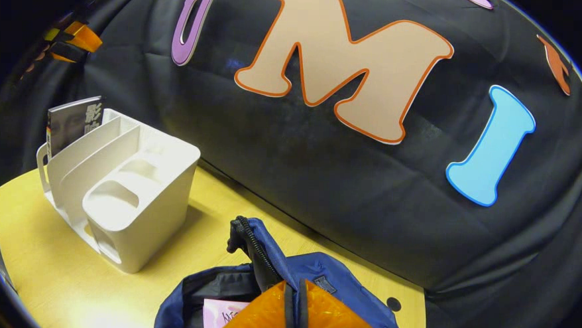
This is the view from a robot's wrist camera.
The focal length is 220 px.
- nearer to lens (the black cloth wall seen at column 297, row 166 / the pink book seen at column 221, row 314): The pink book.
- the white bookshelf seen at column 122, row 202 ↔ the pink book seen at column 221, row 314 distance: 25.9cm.
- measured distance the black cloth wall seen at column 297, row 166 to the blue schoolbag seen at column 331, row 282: 29.9cm.
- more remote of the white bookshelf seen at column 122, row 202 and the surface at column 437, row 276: The surface at column 437, row 276.
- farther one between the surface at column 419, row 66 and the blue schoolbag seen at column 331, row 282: The blue schoolbag seen at column 331, row 282.
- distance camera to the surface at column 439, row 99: 30.8cm.
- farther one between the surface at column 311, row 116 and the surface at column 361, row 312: The surface at column 311, row 116.
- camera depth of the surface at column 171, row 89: 53.7cm.
